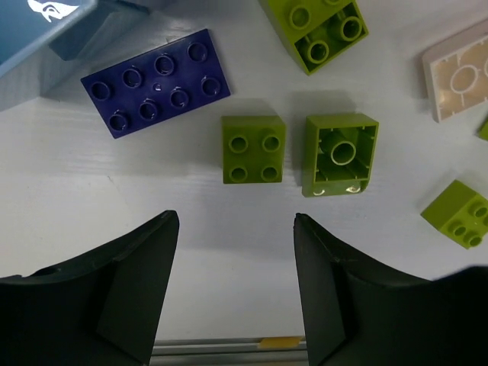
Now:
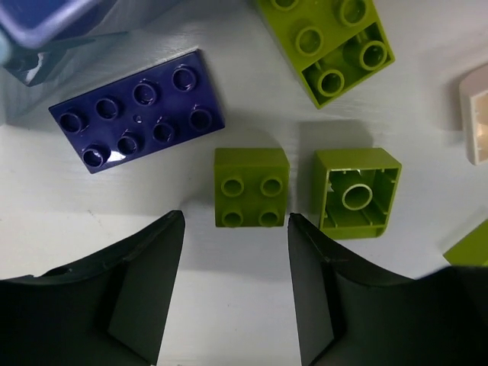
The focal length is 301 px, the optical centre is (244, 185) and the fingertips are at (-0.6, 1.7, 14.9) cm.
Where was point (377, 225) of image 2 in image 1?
[361, 178]
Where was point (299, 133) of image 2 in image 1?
[292, 101]
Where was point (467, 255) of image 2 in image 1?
[440, 214]
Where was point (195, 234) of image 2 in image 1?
[203, 196]
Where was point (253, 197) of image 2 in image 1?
[256, 153]
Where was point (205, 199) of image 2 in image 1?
[214, 160]
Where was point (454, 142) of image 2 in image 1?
[422, 108]
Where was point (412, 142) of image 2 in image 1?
[388, 108]
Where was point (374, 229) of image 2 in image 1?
[359, 182]
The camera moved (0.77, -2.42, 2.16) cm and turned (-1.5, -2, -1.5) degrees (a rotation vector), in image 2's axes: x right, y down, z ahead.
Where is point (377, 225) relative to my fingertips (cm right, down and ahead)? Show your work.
Same point in image 1: (361, 178)
Lens distortion: small
Corrected for the turn = (361, 178) rotated by (1.5, 2, 1.5) degrees = (374, 173)
Shift in y = 173 - 225 = -52 px
Pixels from centre = 173 - 185 = -12 px
Depth = (focal length × move down - pixels from centre × move ahead) / shift = (301 × (-2.42) - (-12) × 2.16) / (-52) = (-728.42 - (-25.92)) / (-52) = -702.5 / (-52) = 13.5 cm
Right of the camera = (x - centre x) × depth / focal length = (377 - 244) × 13.5 / 301 = 6.0 cm
Down from the camera = (y - centre y) × depth / focal length = (225 - 185) × 13.5 / 301 = 1.8 cm
From the fingertips = (right, down, depth) - fingertips = (6.0, 1.8, 13.5) - (-0.6, 1.7, 14.9) = (6.6, 0.1, -1.4) cm
Is that point where the fingertips would close? no
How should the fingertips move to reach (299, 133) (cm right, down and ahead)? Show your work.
Same point in image 1: (292, 101)
Lens distortion: small
Corrected for the turn = (292, 101) rotated by (1.5, 2, 1.5) degrees = (306, 93)
Shift in y = 93 - 133 = -40 px
Pixels from centre = 93 - 185 = -92 px
Depth = (focal length × move down - pixels from centre × move ahead) / shift = (301 × (-2.42) - (-92) × 2.16) / (-40) = (-728.42 - (-198.72)) / (-40) = -529.7 / (-40) = 13.2 cm
Right of the camera = (x - centre x) × depth / focal length = (299 - 244) × 13.2 / 301 = 2.4 cm
Down from the camera = (y - centre y) × depth / focal length = (133 - 185) × 13.2 / 301 = -2.3 cm
From the fingertips = (right, down, depth) - fingertips = (2.4, -2.3, 13.2) - (-0.6, 1.7, 14.9) = (3.0, -4.0, -1.7) cm
Is that point where the fingertips would close? no
